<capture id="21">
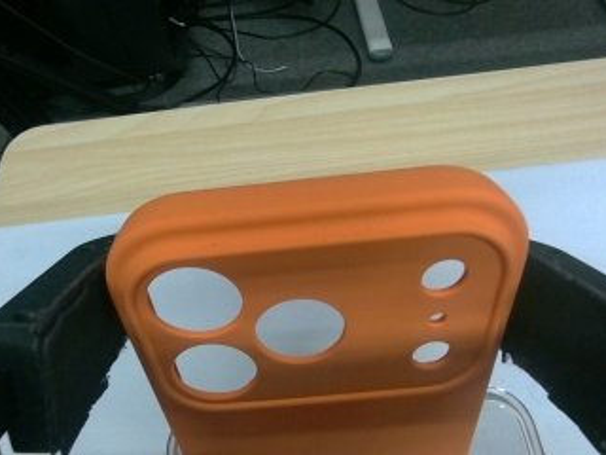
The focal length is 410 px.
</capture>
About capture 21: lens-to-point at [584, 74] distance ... 29.8 cm
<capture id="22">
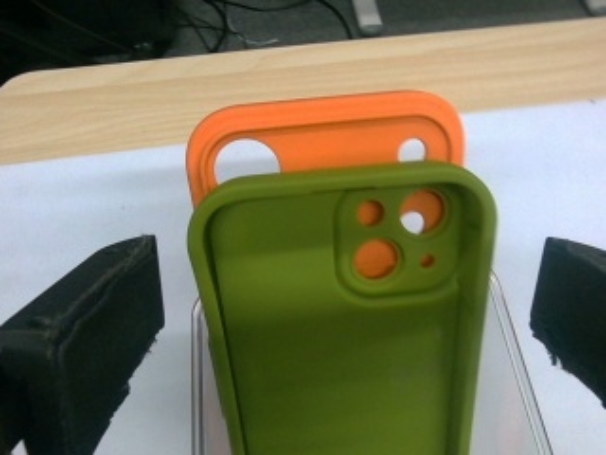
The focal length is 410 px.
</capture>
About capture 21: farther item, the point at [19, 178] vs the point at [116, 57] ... the point at [116, 57]
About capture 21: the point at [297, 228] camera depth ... 6.3 cm
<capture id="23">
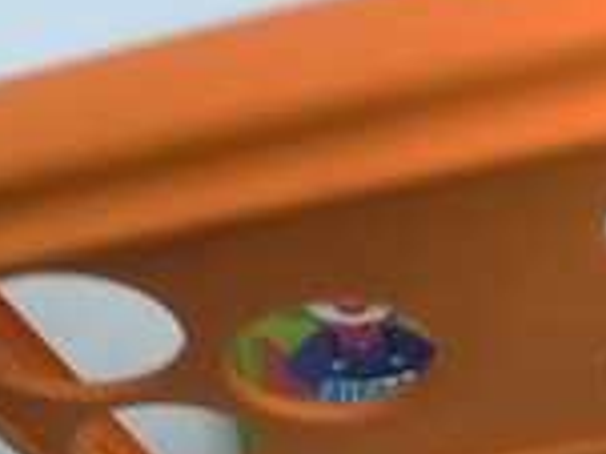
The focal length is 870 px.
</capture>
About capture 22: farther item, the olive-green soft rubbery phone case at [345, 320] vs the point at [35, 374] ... the olive-green soft rubbery phone case at [345, 320]
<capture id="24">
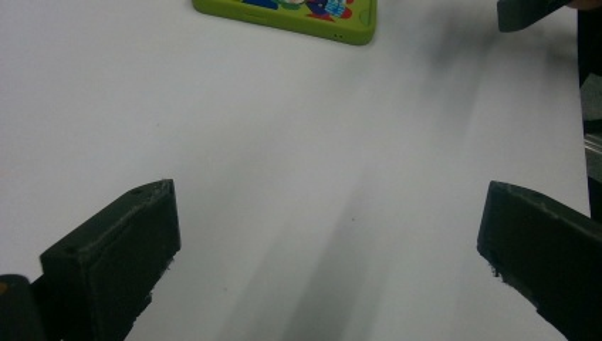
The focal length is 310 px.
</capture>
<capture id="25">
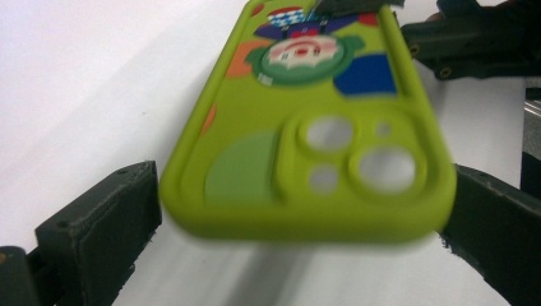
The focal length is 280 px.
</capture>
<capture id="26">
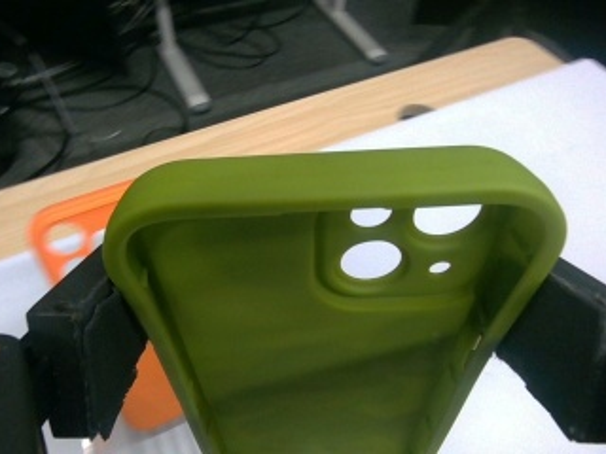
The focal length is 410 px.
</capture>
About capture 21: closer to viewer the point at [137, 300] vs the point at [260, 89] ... the point at [137, 300]
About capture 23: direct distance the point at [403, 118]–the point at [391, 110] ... 0.1 cm
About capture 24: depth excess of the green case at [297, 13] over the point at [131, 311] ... 17.7 cm
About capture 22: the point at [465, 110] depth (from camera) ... 28.6 cm
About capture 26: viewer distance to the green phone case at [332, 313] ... 8.6 cm
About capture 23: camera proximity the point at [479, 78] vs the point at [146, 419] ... the point at [479, 78]
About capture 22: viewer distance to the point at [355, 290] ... 11.4 cm
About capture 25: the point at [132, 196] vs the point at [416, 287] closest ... the point at [132, 196]
